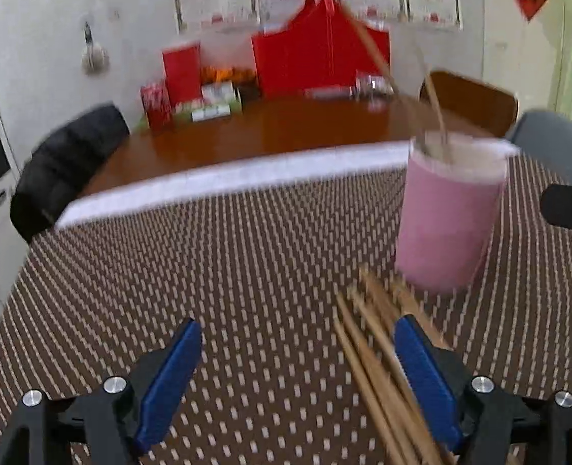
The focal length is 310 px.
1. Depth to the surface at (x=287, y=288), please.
around 25.7 cm
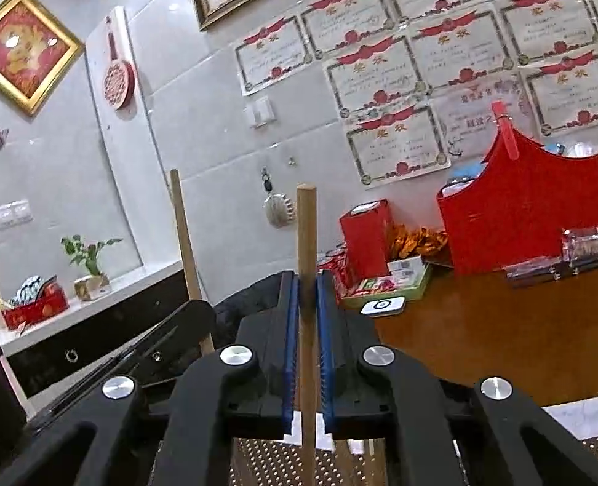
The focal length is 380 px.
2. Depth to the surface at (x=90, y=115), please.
around 155.9 cm
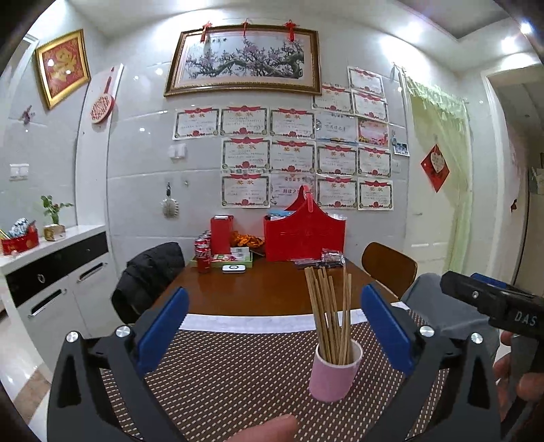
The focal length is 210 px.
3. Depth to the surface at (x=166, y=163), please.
around 108.1 cm
